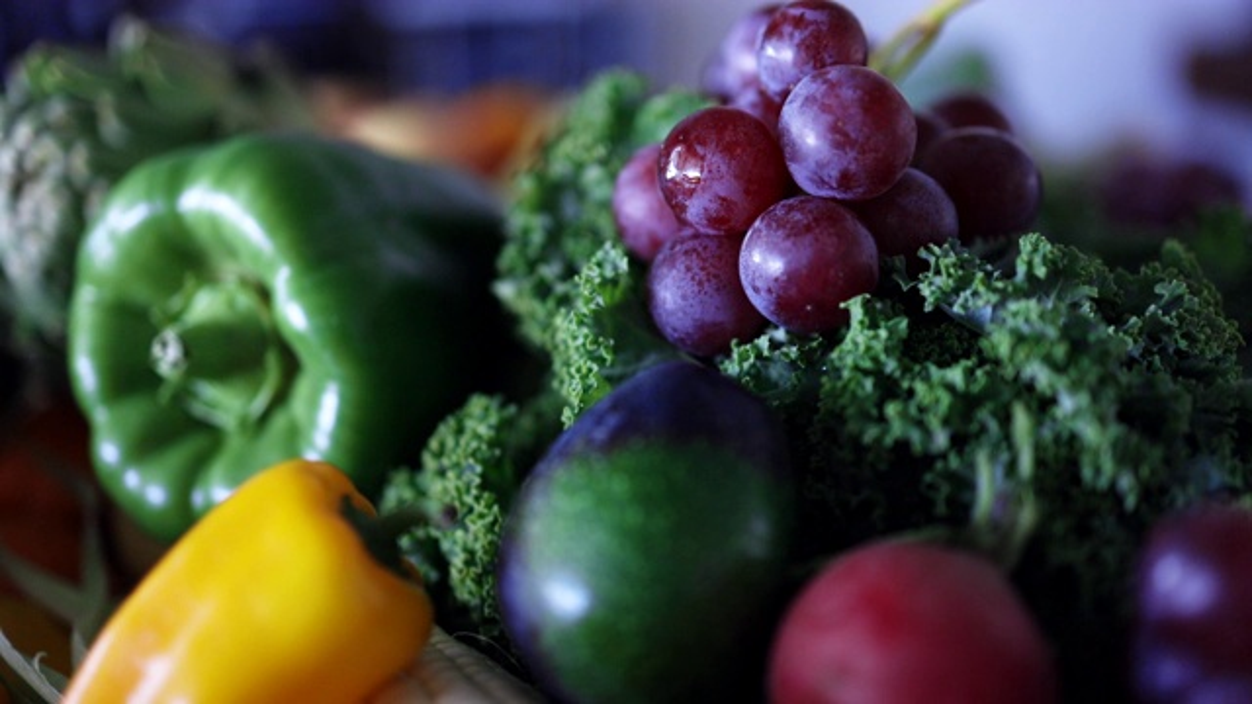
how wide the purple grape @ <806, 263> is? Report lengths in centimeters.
around 2.1 centimeters
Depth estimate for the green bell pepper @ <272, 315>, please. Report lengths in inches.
around 13.2 inches
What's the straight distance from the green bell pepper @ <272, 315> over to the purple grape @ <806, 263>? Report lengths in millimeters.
around 127 millimeters
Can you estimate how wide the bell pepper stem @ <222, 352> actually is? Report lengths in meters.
around 0.026 meters
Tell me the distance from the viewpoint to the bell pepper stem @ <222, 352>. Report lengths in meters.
around 0.332 meters
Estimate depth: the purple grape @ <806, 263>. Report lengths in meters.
around 0.256 meters
